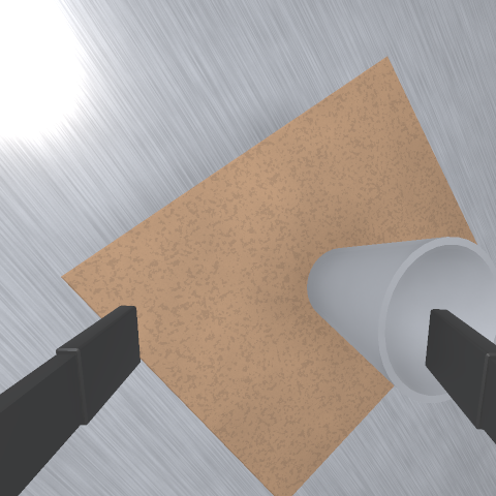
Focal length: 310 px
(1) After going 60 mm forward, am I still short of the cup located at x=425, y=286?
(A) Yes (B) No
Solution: B
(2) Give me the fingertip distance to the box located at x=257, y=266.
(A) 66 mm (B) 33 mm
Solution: A
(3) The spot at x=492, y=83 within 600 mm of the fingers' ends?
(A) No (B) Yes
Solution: B
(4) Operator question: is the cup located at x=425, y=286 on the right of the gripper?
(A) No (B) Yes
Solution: B
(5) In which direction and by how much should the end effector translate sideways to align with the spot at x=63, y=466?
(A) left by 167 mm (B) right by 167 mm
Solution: A
